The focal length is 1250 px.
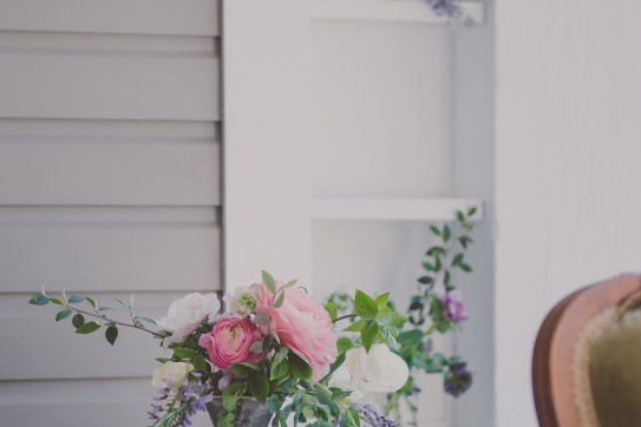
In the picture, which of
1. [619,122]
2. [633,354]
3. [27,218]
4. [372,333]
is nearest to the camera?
[633,354]

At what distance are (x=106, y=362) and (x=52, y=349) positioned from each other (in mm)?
97

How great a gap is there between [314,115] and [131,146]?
50 cm

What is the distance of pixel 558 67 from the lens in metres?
2.51

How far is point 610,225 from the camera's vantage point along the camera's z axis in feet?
8.20

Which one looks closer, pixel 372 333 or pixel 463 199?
pixel 372 333

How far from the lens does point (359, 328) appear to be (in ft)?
5.99

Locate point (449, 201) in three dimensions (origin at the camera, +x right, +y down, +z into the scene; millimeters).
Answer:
(251, -23, 2457)

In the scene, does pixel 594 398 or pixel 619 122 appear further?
pixel 619 122

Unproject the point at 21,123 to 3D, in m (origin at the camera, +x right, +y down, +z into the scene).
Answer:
(-0.52, -0.16, 2.15)

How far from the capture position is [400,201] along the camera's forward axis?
8.04 ft

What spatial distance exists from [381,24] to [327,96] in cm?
19

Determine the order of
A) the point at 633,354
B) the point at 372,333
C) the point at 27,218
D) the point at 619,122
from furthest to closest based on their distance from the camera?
1. the point at 619,122
2. the point at 27,218
3. the point at 372,333
4. the point at 633,354

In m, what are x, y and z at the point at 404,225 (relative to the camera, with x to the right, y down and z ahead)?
(0.17, 0.03, 2.59)

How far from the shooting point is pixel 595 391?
1302 mm

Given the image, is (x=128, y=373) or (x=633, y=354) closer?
(x=633, y=354)

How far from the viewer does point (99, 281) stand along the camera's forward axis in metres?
2.16

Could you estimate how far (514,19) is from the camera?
2.50 metres

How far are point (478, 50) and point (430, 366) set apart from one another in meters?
0.64

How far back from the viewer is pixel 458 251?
8.37 ft

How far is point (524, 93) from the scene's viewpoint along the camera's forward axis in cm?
248

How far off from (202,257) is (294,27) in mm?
446

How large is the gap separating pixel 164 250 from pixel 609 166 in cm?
92
